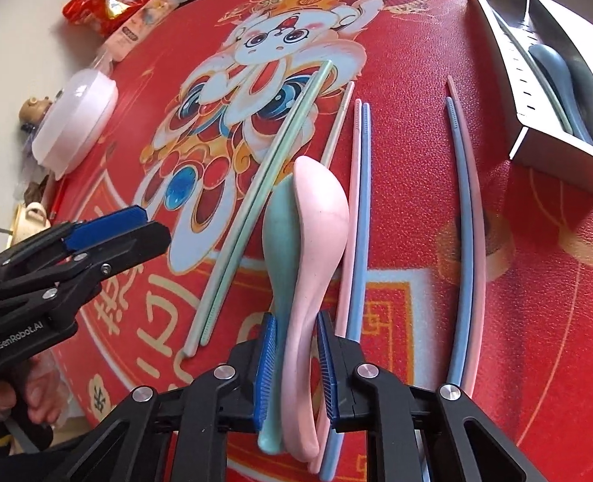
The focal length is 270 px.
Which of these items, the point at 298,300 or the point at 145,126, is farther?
the point at 145,126

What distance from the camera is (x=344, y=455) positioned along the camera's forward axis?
104 mm

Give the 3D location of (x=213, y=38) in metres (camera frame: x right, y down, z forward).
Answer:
(-0.117, -0.291, 0.286)

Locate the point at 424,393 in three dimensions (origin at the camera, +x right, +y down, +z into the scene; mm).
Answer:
(40, 47, 66)

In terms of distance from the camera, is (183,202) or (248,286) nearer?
(248,286)

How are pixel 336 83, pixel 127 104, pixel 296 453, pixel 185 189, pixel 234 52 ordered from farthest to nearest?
pixel 127 104
pixel 234 52
pixel 185 189
pixel 336 83
pixel 296 453

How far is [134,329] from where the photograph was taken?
179 millimetres

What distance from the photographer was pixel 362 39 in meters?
0.18

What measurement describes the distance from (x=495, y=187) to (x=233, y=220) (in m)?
0.16

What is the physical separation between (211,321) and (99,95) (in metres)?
0.42

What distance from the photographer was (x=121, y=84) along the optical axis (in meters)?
0.39

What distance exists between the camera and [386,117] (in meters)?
0.15

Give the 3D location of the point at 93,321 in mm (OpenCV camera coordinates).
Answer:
(-210, 79, 207)

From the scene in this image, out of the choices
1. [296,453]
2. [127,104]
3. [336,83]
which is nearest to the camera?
[296,453]

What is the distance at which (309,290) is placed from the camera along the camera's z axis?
0.11m

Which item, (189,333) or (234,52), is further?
(234,52)

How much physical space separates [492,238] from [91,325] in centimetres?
33.8

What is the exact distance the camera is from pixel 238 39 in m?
0.25

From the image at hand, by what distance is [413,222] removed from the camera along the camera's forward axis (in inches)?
5.05

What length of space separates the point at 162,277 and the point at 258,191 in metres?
0.10

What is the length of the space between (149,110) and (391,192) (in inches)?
12.19

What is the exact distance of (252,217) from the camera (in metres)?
0.16

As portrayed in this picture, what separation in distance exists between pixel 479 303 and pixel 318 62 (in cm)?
21.0
